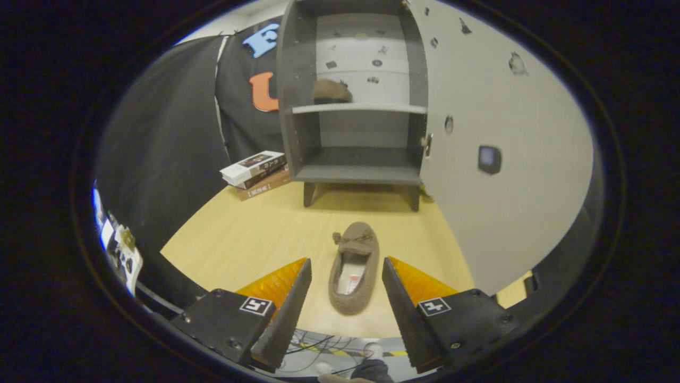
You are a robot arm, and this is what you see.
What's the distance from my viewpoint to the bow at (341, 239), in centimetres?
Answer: The camera is 35.5 centimetres from the bow at (341, 239).
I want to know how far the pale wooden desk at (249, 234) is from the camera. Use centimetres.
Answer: I'd say 43.2 centimetres.
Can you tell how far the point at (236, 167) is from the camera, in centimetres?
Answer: It's 62.2 centimetres away.
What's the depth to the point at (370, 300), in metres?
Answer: 0.257 metres from the camera.
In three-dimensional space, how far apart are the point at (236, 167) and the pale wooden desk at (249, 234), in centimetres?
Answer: That's roughly 37.8 centimetres.
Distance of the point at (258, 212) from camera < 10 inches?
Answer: no
